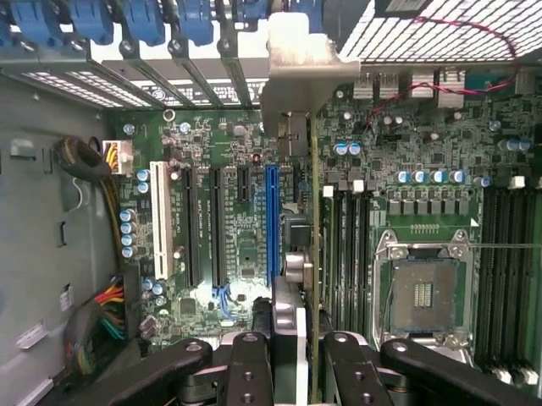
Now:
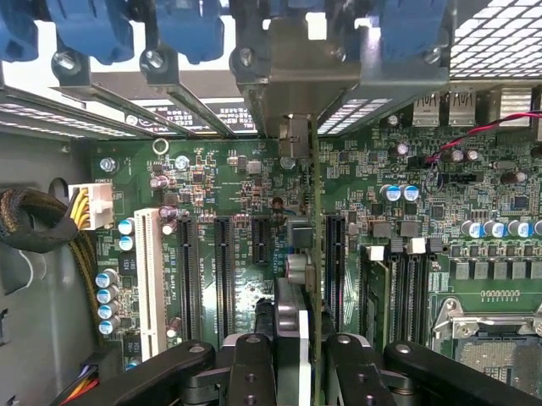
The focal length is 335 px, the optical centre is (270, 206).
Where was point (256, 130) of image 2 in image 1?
[240, 103]
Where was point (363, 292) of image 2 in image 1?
[321, 225]
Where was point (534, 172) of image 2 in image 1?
[448, 134]
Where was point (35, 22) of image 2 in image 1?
[113, 23]
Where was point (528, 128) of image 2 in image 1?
[433, 98]
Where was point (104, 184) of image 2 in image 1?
[127, 143]
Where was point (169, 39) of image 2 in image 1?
[186, 34]
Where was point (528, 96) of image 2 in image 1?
[431, 76]
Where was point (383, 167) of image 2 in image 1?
[335, 130]
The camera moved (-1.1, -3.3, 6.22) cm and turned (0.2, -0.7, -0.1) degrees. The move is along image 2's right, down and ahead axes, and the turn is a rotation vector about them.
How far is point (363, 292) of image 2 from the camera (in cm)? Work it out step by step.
Same point in image 1: (321, 225)
Lens distortion: small
With the camera's turn undone = (321, 225) rotated by (-0.2, 0.7, 0.1) degrees = (325, 226)
Parallax in y = 226 - 292 = -66 px
Pixels from centre = 226 - 206 = 20 px
Depth = (focal length * move down - pixels from centre * move ahead) / parallax = (335 * (-3.3) - 20 * 6.22) / (-66) = (-1105.5 - 124.4) / (-66) = -1229.9 / (-66) = 18.6 cm
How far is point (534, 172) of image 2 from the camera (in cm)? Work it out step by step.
Same point in image 1: (448, 134)
Lens distortion: small
With the camera's turn undone = (448, 134) rotated by (-0.2, 0.7, 0.1) degrees = (453, 135)
Parallax in x = 453 - 534 = -81 px
Pixels from centre = 453 - 270 = 183 px
Depth = (focal length * move right - pixels from centre * move ahead) / parallax = (335 * (-1.1) - 183 * 6.22) / (-81) = (-368.5 - 1138.26) / (-81) = -1506.76 / (-81) = 18.6 cm
